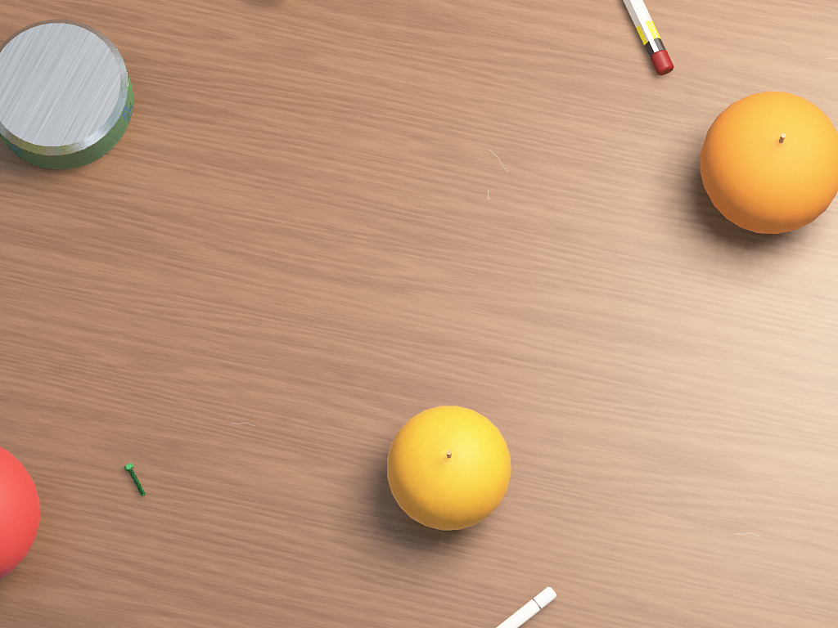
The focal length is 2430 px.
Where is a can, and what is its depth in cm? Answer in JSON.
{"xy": [62, 94], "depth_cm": 142.1}
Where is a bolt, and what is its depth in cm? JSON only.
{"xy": [134, 477], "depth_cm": 139.4}
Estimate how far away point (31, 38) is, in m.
1.43
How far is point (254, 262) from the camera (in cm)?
143.0
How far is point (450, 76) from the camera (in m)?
1.46
